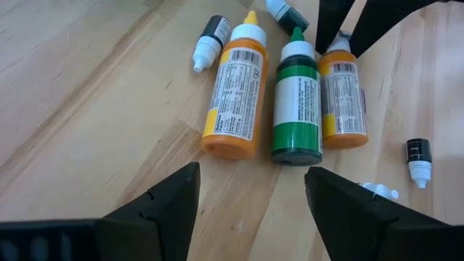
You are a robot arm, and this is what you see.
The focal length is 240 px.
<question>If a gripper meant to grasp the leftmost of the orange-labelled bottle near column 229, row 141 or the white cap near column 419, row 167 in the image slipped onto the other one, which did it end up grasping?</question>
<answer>the white cap</answer>
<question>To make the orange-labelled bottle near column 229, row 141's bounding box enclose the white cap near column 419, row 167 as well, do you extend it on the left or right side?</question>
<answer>right</answer>
